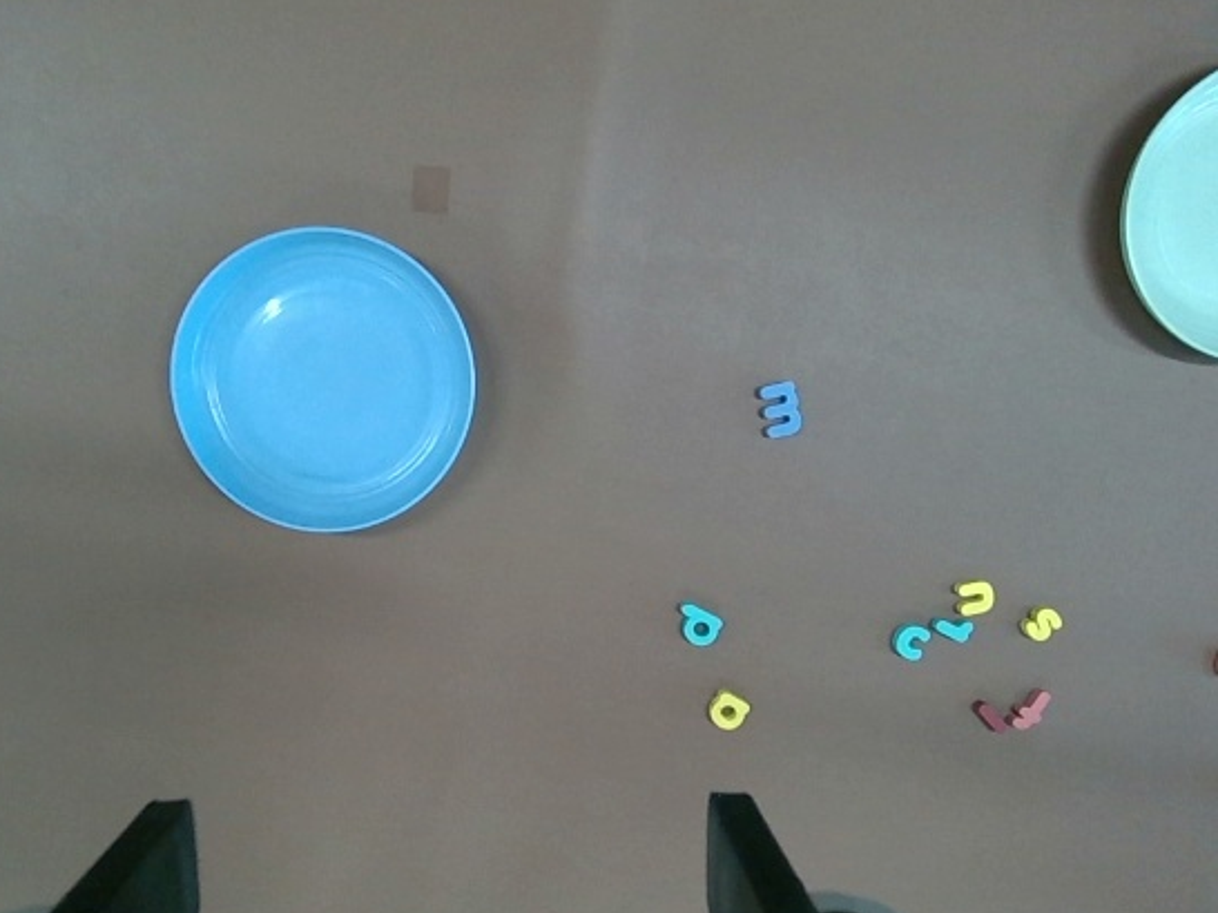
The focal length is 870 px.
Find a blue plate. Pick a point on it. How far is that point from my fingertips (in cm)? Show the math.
Where the fingertips would meet: pixel (457, 812), depth ≈ 16.4 cm
Blue plate: pixel (322, 378), depth ≈ 58.2 cm
Forward = object depth - fingertip depth = 58.2 - 16.4 = 41.8 cm
Right of the fingertips ≈ -11.7 cm
Down from the fingertips ≈ -13.4 cm
Distance = √(forward² + right² + down²) = √(41.8² + (-11.7)² + (-13.4)²) = 45.4 cm
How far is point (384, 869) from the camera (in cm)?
64.3
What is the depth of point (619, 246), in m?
0.576
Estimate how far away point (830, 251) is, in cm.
57.8
